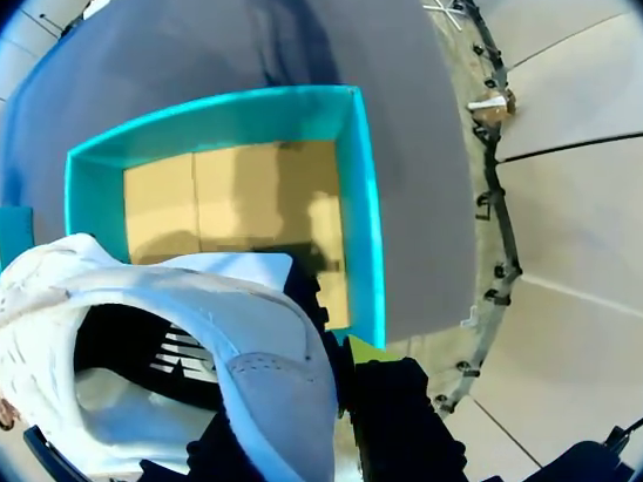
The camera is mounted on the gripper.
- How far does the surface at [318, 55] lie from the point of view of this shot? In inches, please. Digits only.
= 13.0
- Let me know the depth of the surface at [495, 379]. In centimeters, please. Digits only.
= 101.4
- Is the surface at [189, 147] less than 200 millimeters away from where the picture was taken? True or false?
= false
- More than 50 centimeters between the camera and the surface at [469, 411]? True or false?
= true
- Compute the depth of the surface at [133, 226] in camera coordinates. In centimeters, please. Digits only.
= 32.2
